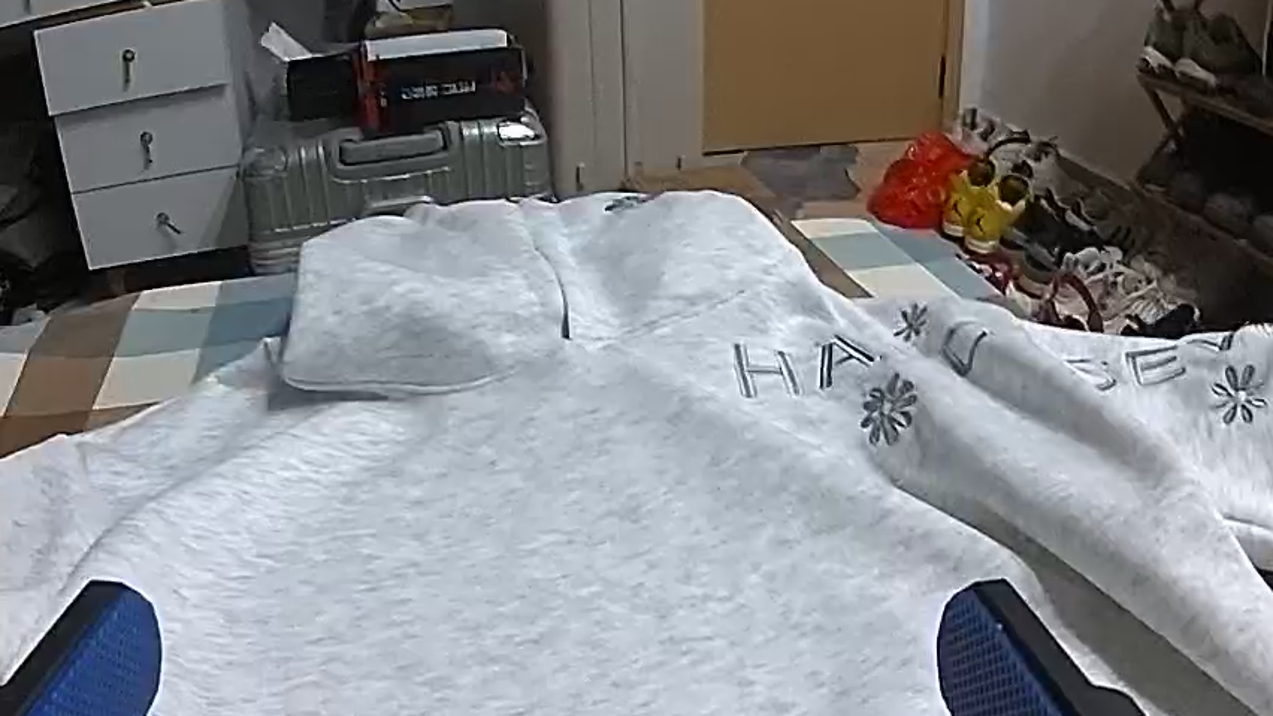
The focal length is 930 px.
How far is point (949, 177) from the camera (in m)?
1.637
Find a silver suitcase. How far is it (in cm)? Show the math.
Position in the image: (318, 177)
Opposite edges: (246, 198), (550, 164)
Apparent size = √((550 - 246)² + (198 - 164)²) = 306 px
Real size ≈ 43.4 cm
Distance = focal length × real size / apparent size = 930 × 43.4 / 306 = 131.9 cm
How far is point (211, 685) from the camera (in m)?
0.291
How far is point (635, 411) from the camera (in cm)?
42.2
